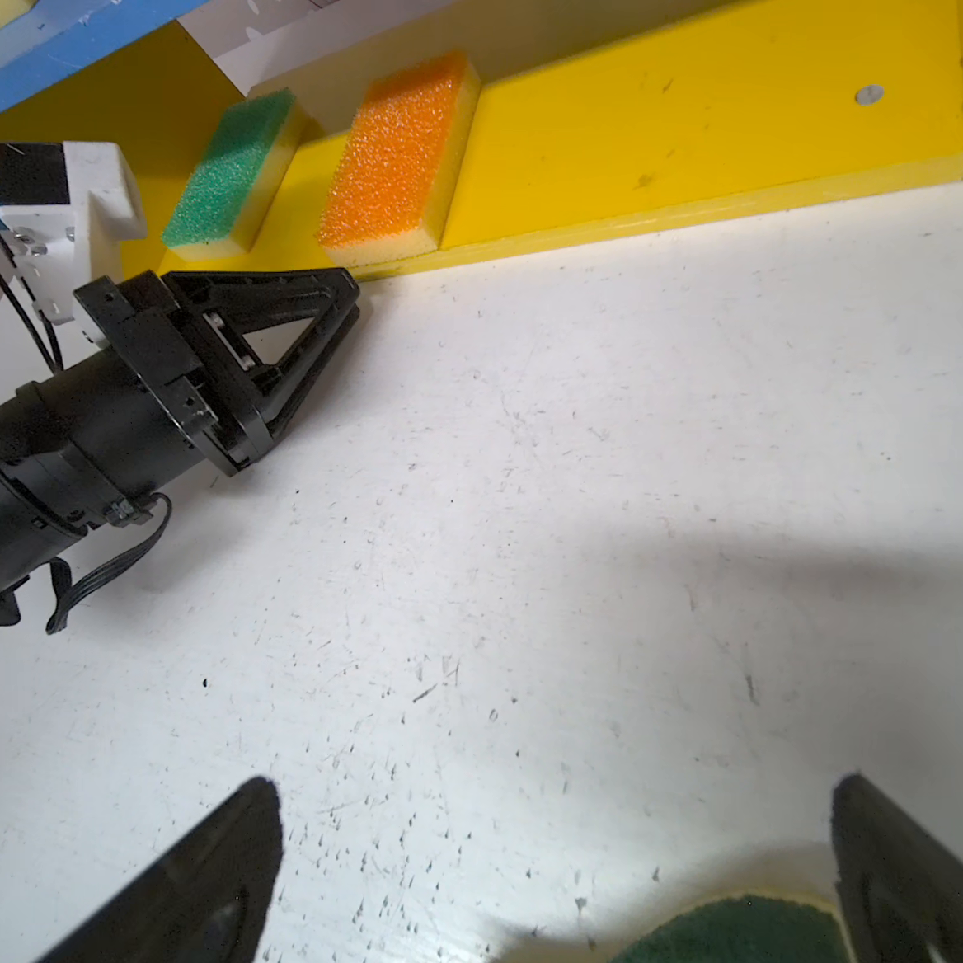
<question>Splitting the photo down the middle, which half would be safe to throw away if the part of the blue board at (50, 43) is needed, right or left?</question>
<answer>right</answer>
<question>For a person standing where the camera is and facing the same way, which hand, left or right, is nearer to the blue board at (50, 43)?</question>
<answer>left</answer>
